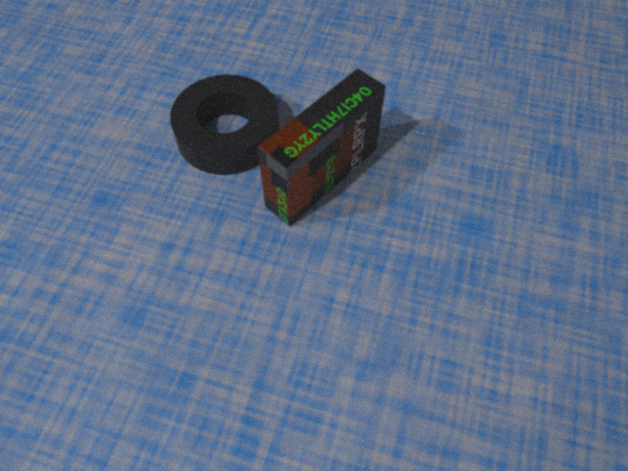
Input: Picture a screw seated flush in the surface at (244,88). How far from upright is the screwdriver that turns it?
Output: 0 deg
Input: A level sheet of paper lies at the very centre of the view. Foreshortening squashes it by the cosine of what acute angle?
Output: 31 deg
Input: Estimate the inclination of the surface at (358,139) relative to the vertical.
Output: 0 deg
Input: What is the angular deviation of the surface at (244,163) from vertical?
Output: 0 deg
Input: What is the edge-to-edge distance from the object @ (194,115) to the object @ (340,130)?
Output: 2.4 cm
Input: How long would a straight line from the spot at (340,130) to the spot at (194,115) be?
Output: 9.3 cm
